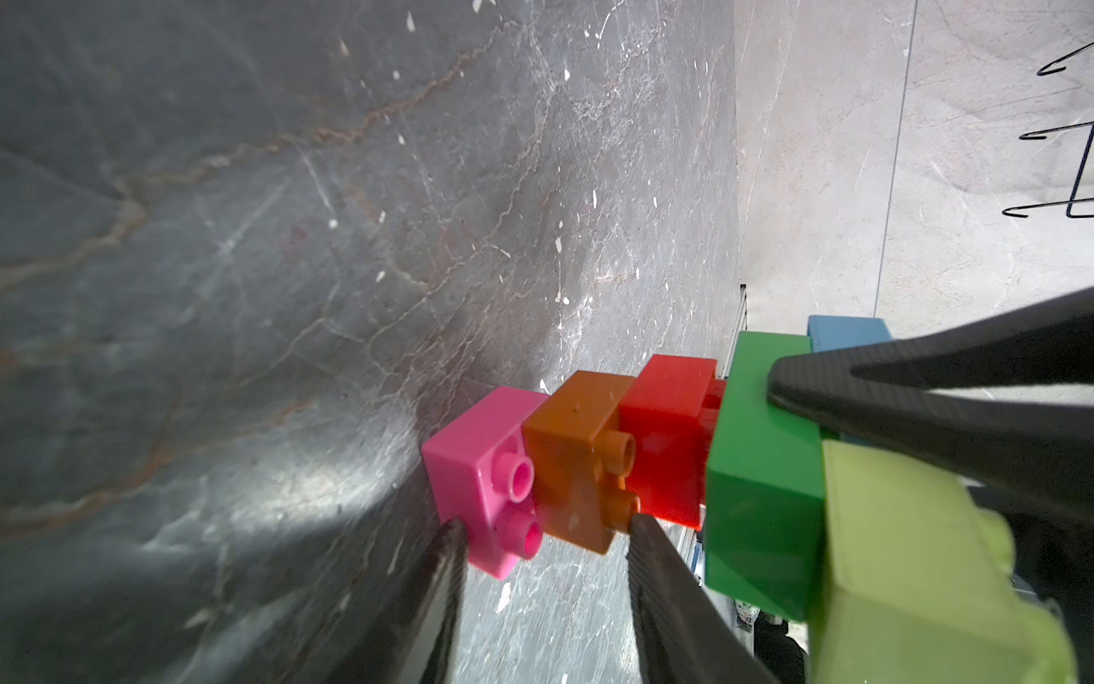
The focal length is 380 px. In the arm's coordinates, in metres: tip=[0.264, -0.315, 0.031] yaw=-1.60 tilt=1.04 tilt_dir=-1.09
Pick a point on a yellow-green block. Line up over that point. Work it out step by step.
Yellow-green block: pixel (917, 611)
Where the gripper would land: (546, 543)
Error right in the image ~ -0.011 m (as if seen from straight overhead; perspective puts the point's pixel right of the landing spot)
Error up in the image ~ 0.018 m (as if seen from straight overhead; perspective puts the point's pixel below the landing spot)
Image right, in the arm's axes = (cos(yaw), sin(yaw)) = (cos(-1.60), sin(-1.60)) = (-0.029, -1.000)
Image up, in the arm's axes = (-sin(yaw), cos(yaw)) = (1.000, -0.029)
Move = error right * image right + error up * image up = -0.011 * (-0.029, -1.000) + 0.018 * (1.000, -0.029) = (0.018, 0.010) m
Target = tip + move = (0.264, -0.315) + (0.018, 0.010) = (0.282, -0.305) m
Distance to move = sqrt(0.018**2 + 0.010**2) = 0.021 m
Lined up before the move (within 0.02 m)? 0.021 >= 0.02, so no
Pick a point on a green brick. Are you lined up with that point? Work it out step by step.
Green brick: pixel (765, 466)
Where the gripper would land: (546, 543)
Error right in the image ~ 0.001 m
Error up in the image ~ 0.028 m
Image right, in the arm's axes = (cos(yaw), sin(yaw)) = (cos(-1.60), sin(-1.60)) = (-0.029, -1.000)
Image up, in the arm's axes = (-sin(yaw), cos(yaw)) = (1.000, -0.029)
Move = error right * image right + error up * image up = 0.001 * (-0.029, -1.000) + 0.028 * (1.000, -0.029) = (0.028, -0.002) m
Target = tip + move = (0.264, -0.315) + (0.028, -0.002) = (0.292, -0.317) m
Distance to move = sqrt(0.028**2 + (-0.002)**2) = 0.028 m
Lined up (within 0.02 m)? 0.028 >= 0.02, so no
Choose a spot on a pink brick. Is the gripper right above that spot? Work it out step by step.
Pink brick: pixel (480, 468)
Where the gripper would land: (546, 543)
Error right in the image ~ -0.021 m
Error up in the image ~ 0.024 m
Image right, in the arm's axes = (cos(yaw), sin(yaw)) = (cos(-1.60), sin(-1.60)) = (-0.029, -1.000)
Image up, in the arm's axes = (-sin(yaw), cos(yaw)) = (1.000, -0.029)
Move = error right * image right + error up * image up = -0.021 * (-0.029, -1.000) + 0.024 * (1.000, -0.029) = (0.025, 0.020) m
Target = tip + move = (0.264, -0.315) + (0.025, 0.020) = (0.289, -0.295) m
Distance to move = sqrt(0.025**2 + 0.020**2) = 0.032 m
Lined up (within 0.02 m)? 0.032 >= 0.02, so no
